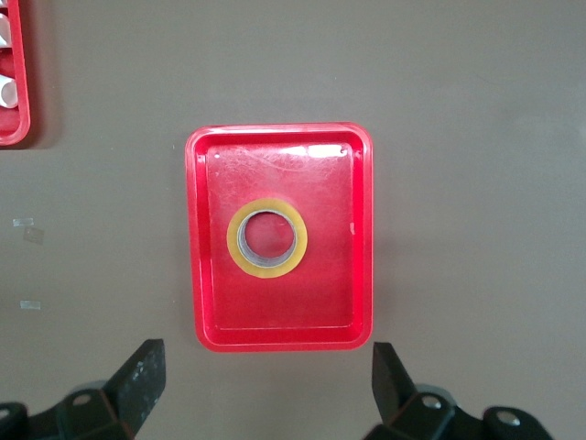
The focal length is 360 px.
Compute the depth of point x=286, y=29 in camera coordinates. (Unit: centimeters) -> Point x=286, y=29 sits about 51.1 cm away.
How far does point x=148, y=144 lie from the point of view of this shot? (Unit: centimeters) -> Roughly 53.0 cm from the viewpoint.
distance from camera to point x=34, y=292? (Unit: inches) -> That's 21.9 in.
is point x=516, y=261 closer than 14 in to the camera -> no
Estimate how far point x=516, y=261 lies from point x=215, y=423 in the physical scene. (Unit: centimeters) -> Estimated: 54.8 cm.
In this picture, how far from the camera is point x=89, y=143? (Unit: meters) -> Its depth is about 0.531 m.
